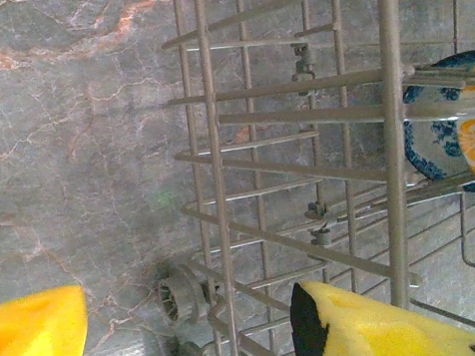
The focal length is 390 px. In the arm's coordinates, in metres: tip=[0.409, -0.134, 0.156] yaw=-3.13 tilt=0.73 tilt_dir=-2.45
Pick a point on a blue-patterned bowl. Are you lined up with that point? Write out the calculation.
Blue-patterned bowl: pixel (432, 149)
Going straight down, the gripper lands at: (39, 220)
Gap right in the image ≈ 0.338 m
Gap up in the image ≈ 0.035 m
Image right, in the arm's axes = (cos(yaw), sin(yaw)) = (cos(-3.13), sin(-3.13)) = (-1.000, -0.012)
Image up, in the arm's axes = (-sin(yaw), cos(yaw)) = (0.012, -1.000)
Move = gap right · image right + gap up · image up = 0.338 · (-1.000, -0.012) + 0.035 · (0.012, -1.000) = (-0.338, -0.039) m
New position = tip + move = (0.409, -0.134) + (-0.338, -0.039) = (0.071, -0.173) m
Distance to move = √((-0.338)² + (-0.039)²) = 0.340 m
Lined up (within 0.02 m)? 0.340 ≥ 0.02, so no
